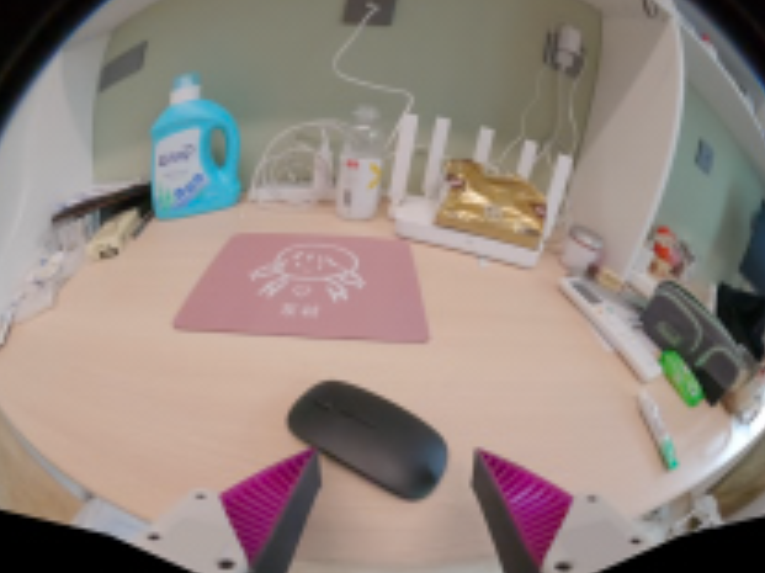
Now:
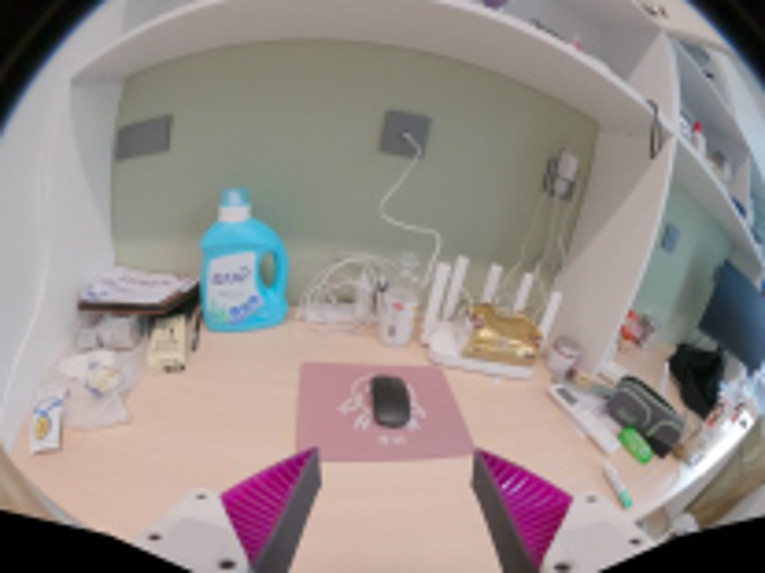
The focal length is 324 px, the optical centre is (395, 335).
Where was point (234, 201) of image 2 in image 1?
[185, 85]
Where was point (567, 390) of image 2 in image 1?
[586, 286]
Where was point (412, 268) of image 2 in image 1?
[370, 121]
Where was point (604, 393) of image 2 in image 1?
[635, 304]
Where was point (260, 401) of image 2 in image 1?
[170, 272]
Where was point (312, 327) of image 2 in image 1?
[263, 205]
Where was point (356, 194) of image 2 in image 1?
[317, 65]
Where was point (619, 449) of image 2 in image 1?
[659, 376]
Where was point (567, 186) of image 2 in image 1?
[573, 61]
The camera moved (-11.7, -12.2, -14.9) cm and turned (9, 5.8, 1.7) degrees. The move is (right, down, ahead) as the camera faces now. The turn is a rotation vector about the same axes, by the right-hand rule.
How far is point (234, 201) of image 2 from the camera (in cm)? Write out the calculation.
Same point in image 1: (185, 85)
Lens distortion: too large to triangulate
Depth ≈ 48.0 cm
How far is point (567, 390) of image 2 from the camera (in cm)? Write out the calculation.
Same point in image 1: (586, 286)
Lens distortion: too large to triangulate
Depth ≈ 58.9 cm
